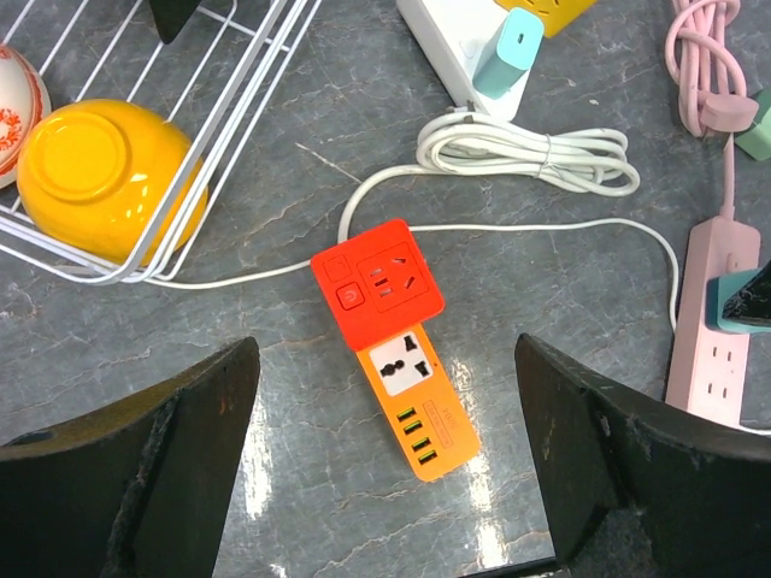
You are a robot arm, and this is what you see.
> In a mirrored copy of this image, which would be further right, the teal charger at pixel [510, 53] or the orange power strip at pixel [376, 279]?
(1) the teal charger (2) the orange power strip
(2) the orange power strip
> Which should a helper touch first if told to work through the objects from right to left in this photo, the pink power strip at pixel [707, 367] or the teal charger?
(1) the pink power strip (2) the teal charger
(1) the pink power strip
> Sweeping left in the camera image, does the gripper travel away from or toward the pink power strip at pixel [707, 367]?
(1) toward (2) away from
(2) away from
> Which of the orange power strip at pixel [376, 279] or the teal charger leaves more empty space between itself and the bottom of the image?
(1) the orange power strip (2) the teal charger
(2) the teal charger
